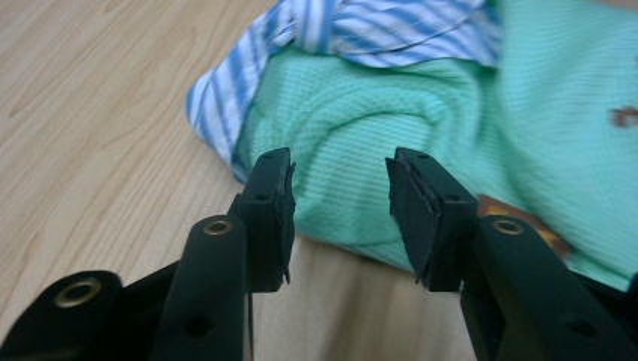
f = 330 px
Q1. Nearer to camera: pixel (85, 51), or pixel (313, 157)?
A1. Pixel (313, 157)

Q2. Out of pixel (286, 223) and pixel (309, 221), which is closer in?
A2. Pixel (286, 223)

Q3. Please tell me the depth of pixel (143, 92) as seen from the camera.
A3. 159 mm

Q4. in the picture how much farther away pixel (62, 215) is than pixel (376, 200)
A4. 22 mm

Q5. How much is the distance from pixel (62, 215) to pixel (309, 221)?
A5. 107 mm

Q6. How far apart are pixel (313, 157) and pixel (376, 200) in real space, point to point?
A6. 28 mm

